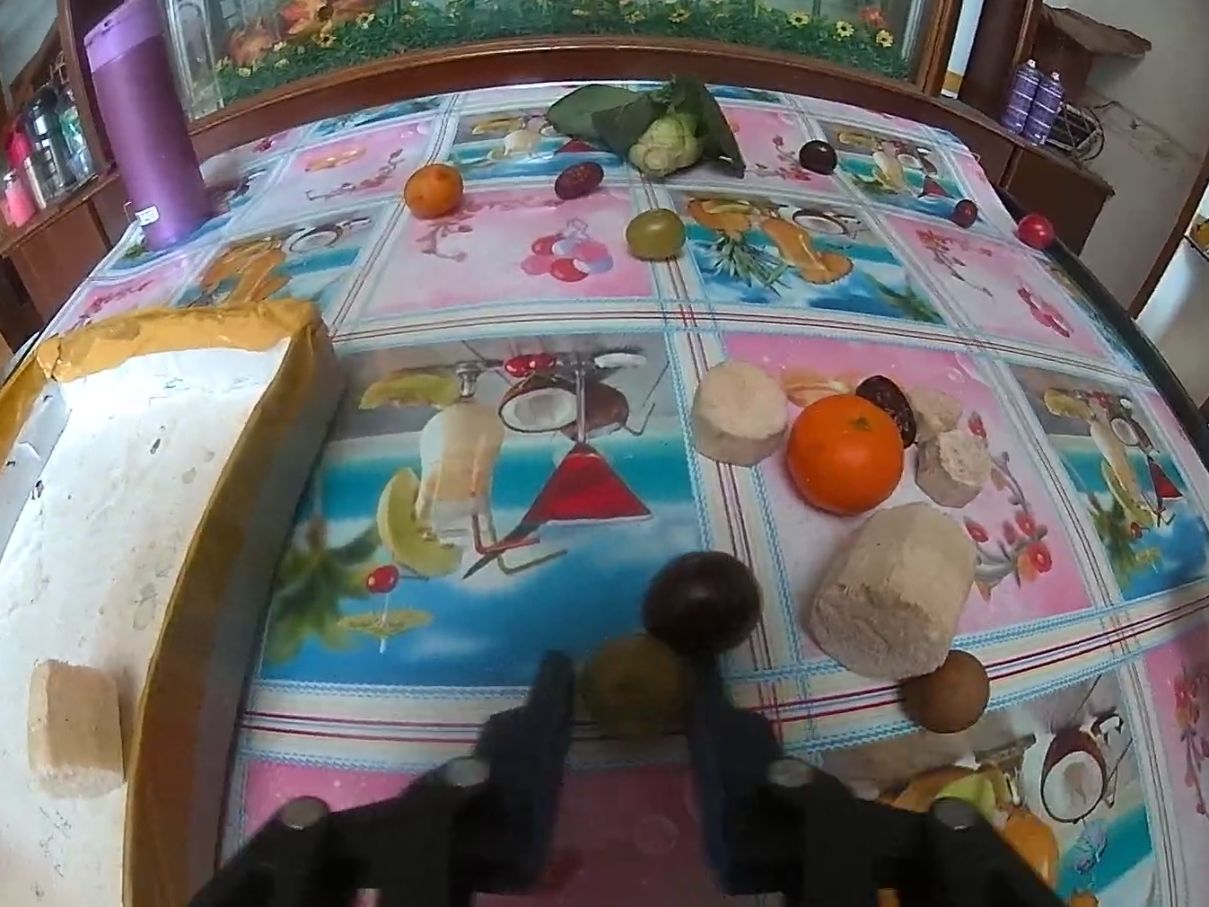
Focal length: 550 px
In the real world, how wide is the pale cut chunk @ (740,407), in cm? Return JSON.
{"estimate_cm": 2.9}
Say which is more distant from the camera: the pale cut chunk @ (740,407) or the brown round fruit @ (945,699). Return JSON.
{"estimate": "pale cut chunk"}
